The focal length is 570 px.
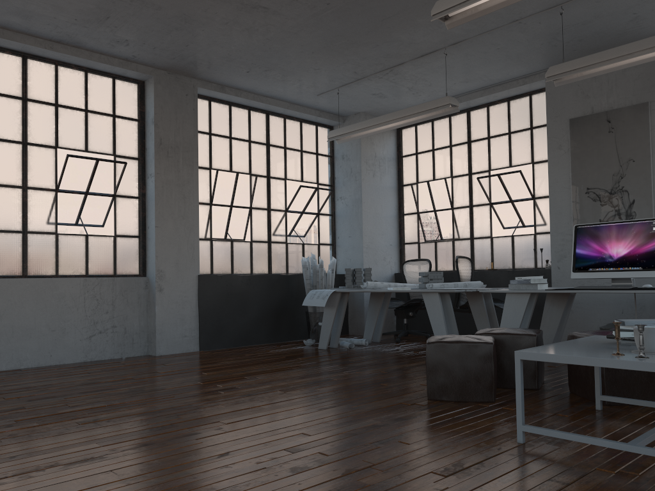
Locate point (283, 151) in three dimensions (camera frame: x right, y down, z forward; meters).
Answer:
(-0.62, -1.55, 8.04)

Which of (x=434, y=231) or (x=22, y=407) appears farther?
(x=434, y=231)

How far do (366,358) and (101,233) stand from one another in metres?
13.1

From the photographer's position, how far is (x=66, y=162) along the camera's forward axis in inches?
226

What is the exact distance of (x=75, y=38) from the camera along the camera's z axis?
5627 mm

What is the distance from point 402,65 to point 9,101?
415 cm

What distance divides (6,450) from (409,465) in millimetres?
1964

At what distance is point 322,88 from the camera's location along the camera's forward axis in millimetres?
7245

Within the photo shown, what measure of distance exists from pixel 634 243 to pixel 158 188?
4.82 meters

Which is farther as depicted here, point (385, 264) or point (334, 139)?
point (385, 264)

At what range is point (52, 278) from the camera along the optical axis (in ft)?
19.0

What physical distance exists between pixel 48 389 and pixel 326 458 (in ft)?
9.43

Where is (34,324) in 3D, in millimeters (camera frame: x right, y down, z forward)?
(-2920, 631, 5658)

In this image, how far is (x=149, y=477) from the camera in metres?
2.36

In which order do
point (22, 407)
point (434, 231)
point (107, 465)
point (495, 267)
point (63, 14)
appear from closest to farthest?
point (107, 465) < point (22, 407) < point (63, 14) < point (495, 267) < point (434, 231)

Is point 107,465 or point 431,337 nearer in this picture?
point 107,465

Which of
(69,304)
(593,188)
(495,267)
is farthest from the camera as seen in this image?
(495,267)

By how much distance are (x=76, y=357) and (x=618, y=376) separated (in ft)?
16.6

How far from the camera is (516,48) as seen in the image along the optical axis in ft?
20.0

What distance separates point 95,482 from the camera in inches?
91.2

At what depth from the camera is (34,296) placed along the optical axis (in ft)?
18.6

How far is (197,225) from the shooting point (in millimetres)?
6762

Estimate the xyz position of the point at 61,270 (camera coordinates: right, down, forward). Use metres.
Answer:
(-2.78, 0.09, 5.93)
